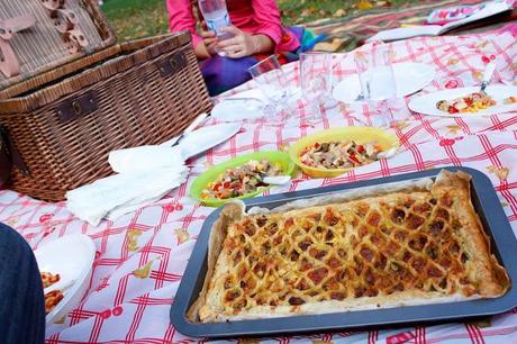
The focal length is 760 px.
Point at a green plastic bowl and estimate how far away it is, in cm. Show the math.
Location: (236, 163)
Opposite edges: (189, 193), (289, 156)
Size in pixels = √((289 − 189)² + (193 − 156)²) = 107 px
Real size ≈ 17.4 cm
Depth = focal length × real size / size in pixels = 760 × 17.4 / 107 = 123.6 cm
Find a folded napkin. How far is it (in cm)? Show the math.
Location: (124, 192)
Opposite edges: (69, 209), (187, 172)
Size in pixels = √((187 − 69)² + (209 − 172)²) = 124 px
Real size ≈ 20.2 cm
Depth = focal length × real size / size in pixels = 760 × 20.2 / 124 = 123.8 cm
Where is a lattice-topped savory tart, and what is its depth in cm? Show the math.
Location: (351, 254)
Opposite edges: (207, 274), (486, 238)
Size in pixels = √((486 − 207)² + (274 − 238)²) = 281 px
Real size ≈ 34.3 cm
Depth = focal length × real size / size in pixels = 760 × 34.3 / 281 = 92.8 cm
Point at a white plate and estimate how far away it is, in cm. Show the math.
Location: (401, 78)
Opposite edges: (333, 93), (435, 72)
Size in pixels = √((435 − 333)² + (93 − 72)²) = 104 px
Real size ≈ 19.4 cm
Depth = focal length × real size / size in pixels = 760 × 19.4 / 104 = 141.8 cm
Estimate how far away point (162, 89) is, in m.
1.475
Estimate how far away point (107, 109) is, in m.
1.373
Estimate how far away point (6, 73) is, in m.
1.435
